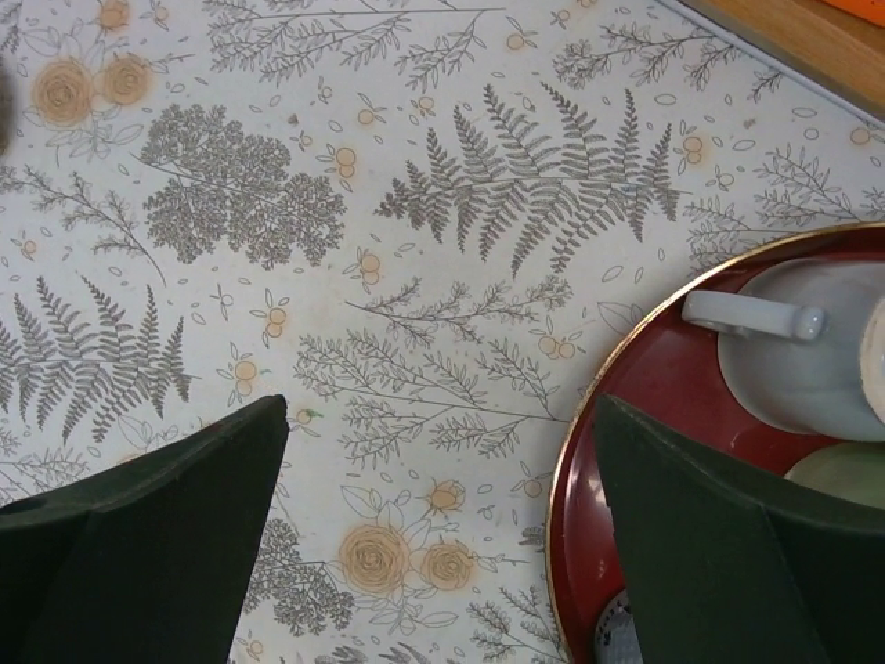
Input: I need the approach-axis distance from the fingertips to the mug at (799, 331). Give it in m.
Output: 0.052
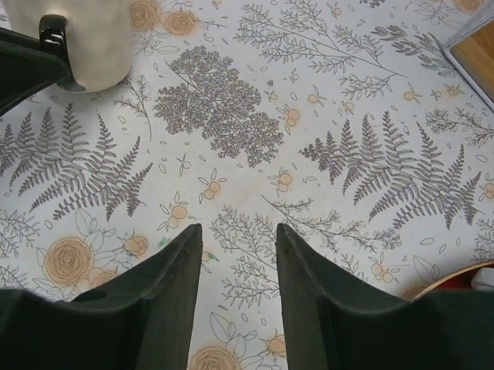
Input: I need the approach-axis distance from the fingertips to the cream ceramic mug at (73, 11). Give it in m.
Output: 0.148
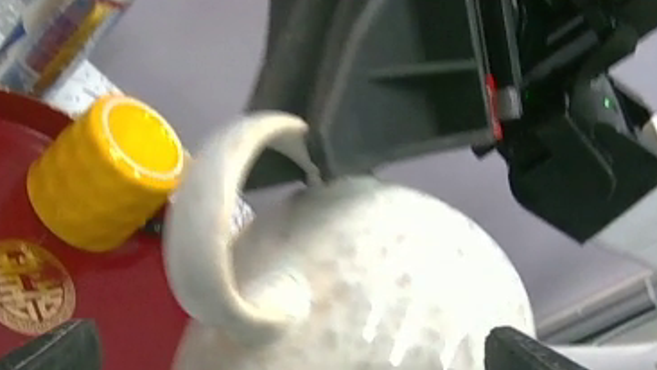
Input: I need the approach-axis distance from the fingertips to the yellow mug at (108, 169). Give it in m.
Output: 0.259
